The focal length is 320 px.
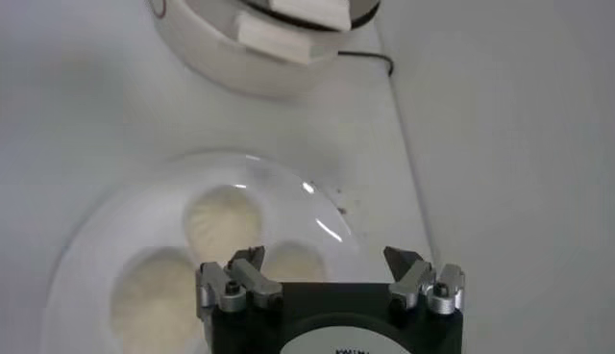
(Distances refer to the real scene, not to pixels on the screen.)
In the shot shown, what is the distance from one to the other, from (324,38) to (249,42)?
8.2cm

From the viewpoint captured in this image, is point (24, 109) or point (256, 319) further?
point (24, 109)

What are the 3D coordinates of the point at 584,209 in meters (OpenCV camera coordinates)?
(0.279, 0.031, 0.318)

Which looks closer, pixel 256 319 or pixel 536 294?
pixel 256 319

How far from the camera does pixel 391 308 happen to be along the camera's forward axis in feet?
0.482

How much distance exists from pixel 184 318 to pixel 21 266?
0.149 metres

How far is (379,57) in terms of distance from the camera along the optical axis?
569 mm

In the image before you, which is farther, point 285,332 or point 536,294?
point 536,294

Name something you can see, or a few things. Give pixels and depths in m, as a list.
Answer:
- baozi [222,220]: 0.354 m

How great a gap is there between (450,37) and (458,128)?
14.5 cm

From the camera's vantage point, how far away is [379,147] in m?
0.491

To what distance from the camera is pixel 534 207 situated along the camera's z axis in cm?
36.1

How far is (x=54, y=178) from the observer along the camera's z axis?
31.1cm

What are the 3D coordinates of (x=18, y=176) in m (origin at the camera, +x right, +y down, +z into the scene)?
(-0.282, -0.002, 0.301)

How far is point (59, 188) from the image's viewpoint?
31.0cm

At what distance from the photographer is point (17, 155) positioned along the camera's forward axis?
1.006ft

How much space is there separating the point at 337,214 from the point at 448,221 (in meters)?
0.188

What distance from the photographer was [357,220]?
0.428 m
